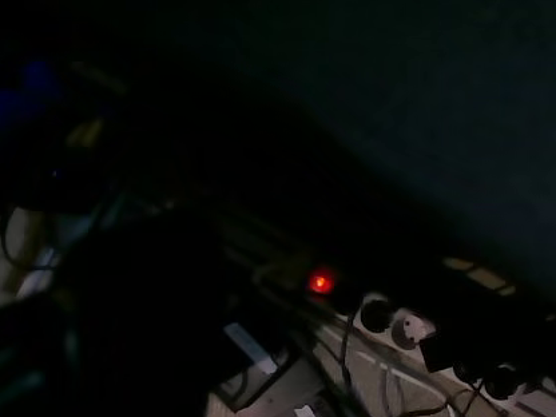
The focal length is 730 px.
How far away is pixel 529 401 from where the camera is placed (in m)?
0.837

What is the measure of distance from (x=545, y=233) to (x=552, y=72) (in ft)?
0.138

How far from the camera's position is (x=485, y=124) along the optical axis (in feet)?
0.614

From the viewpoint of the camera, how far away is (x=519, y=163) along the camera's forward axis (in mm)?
184

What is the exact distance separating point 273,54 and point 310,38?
0.43 inches

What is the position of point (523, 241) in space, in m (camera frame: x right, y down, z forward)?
(0.063, 0.008, 0.182)

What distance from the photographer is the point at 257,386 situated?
38.07 inches

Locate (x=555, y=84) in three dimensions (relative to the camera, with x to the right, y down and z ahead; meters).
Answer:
(0.071, -0.033, 0.183)

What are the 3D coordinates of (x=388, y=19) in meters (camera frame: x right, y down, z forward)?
(0.030, -0.050, 0.198)

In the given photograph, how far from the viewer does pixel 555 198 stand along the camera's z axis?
0.180m

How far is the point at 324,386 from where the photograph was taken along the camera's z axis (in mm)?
953

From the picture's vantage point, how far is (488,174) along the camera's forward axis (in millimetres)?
186

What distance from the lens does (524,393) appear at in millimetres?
831

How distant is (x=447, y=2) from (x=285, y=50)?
0.045 meters

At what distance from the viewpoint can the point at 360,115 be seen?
0.197m
